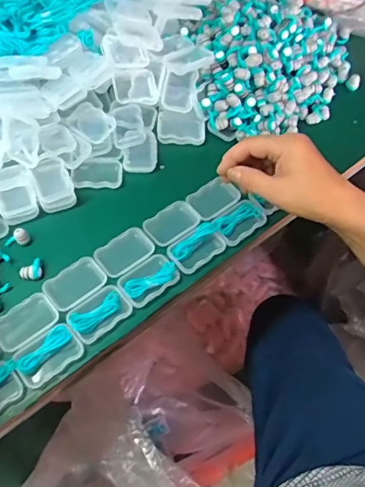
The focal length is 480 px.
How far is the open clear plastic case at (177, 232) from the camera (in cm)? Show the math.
Edge pixels: (160, 210), (208, 261)
True span ≈ 7.2 cm
Apparent span = √((208 − 160)² + (261 − 210)²) = 70 px
Distance from the camera = focal length × true span ÷ apparent span = 480 × 7.2 ÷ 70 = 49.4 cm
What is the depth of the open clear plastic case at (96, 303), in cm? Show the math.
Edge pixels: (66, 268), (111, 330)
True span ≈ 7.1 cm
Apparent span = √((111 − 66)² + (330 − 268)²) = 77 px
Distance from the camera = focal length × true span ÷ apparent span = 480 × 7.1 ÷ 77 = 44.3 cm
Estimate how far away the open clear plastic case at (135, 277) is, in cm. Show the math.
Edge pixels: (116, 237), (161, 293)
True span ≈ 7.0 cm
Apparent span = √((161 − 116)² + (293 − 237)²) = 72 px
Distance from the camera = focal length × true span ÷ apparent span = 480 × 7.0 ÷ 72 = 46.7 cm
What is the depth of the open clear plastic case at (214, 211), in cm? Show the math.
Edge pixels: (204, 185), (252, 233)
True span ≈ 7.2 cm
Apparent span = √((252 − 204)² + (233 − 185)²) = 68 px
Distance from the camera = focal length × true span ÷ apparent span = 480 × 7.2 ÷ 68 = 50.8 cm
